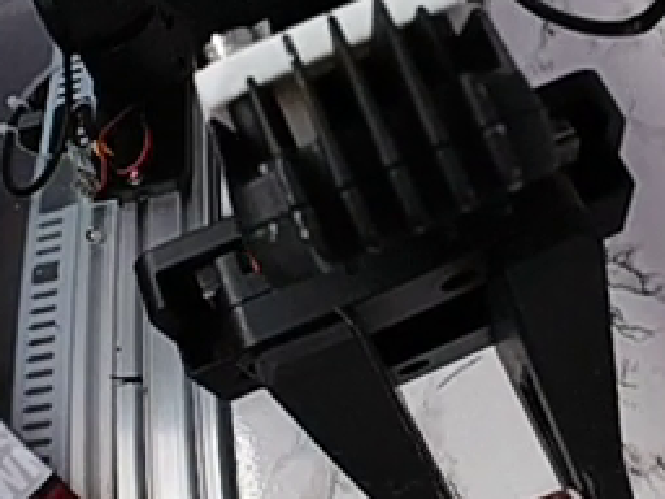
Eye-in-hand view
Compute the depth difference, the point at (x=609, y=50) minus the point at (x=375, y=404). In inches, please.
Answer: 15.4 inches behind.
The point at (x=209, y=320) further away than the point at (x=63, y=417)?
Answer: nope
Checking: how far is the point at (x=588, y=440) from my camera right now in inches?
Answer: The depth is 6.3 inches.
The point at (x=393, y=461) is less than 3 inches from camera, true?
Answer: nope
What's the camera's distance to the point at (x=125, y=89) in inches?
Answer: Roughly 22.8 inches from the viewpoint.
What's the distance between the point at (x=393, y=461) and the point at (x=588, y=440) in inches?
Answer: ~1.4 inches
